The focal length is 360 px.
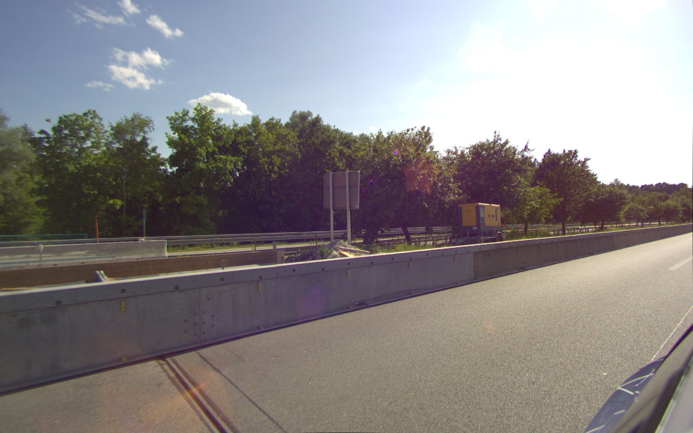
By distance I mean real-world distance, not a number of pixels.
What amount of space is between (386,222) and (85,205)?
23.8 meters

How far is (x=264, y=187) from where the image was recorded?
107 feet

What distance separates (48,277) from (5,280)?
25.6 inches

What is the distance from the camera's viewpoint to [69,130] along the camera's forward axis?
2661 cm

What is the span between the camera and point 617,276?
8.52 m

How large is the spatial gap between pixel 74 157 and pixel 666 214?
8381cm

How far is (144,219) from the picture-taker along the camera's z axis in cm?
2688

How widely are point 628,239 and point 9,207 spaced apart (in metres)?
74.1

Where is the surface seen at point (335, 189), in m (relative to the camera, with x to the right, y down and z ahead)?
(-0.23, -0.81, 13.03)

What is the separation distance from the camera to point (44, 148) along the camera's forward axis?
82.3ft

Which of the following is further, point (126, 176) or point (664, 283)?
point (126, 176)

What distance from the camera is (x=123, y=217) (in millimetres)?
26848

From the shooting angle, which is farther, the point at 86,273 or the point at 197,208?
the point at 197,208

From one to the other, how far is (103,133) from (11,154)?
34.1 metres

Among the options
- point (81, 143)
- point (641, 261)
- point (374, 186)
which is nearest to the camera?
point (641, 261)

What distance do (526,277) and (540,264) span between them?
2230mm

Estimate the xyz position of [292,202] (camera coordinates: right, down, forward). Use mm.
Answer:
(-4718, -850, 34090)

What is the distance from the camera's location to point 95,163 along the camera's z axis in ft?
87.0

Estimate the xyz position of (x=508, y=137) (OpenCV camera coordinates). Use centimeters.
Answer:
(1058, -457, 2276)

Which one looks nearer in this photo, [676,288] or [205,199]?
[676,288]

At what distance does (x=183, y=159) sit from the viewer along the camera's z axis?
2705cm

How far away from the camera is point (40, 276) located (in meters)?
7.33

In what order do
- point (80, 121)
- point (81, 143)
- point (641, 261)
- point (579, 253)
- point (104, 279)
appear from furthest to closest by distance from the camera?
point (81, 143), point (80, 121), point (579, 253), point (641, 261), point (104, 279)
